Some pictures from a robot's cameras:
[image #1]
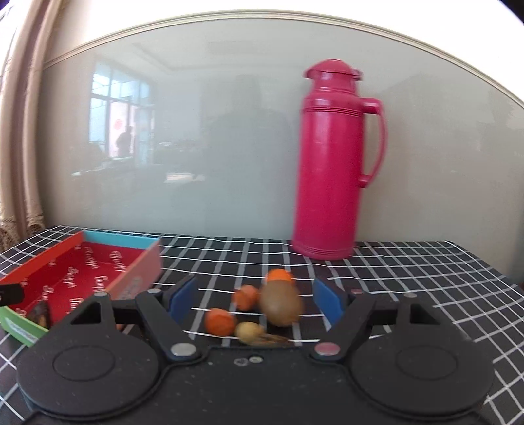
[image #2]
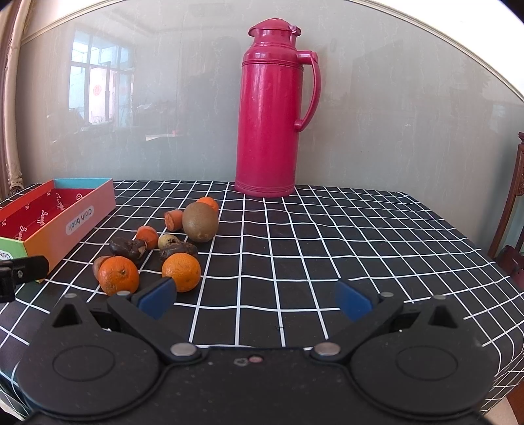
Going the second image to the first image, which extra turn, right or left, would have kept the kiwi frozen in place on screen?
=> right
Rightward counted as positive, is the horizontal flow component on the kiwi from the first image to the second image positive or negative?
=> negative
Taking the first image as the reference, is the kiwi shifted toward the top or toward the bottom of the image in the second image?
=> toward the top
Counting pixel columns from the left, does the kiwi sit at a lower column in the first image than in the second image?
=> no
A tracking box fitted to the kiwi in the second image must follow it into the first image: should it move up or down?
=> down
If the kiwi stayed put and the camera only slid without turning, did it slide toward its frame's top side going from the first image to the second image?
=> no
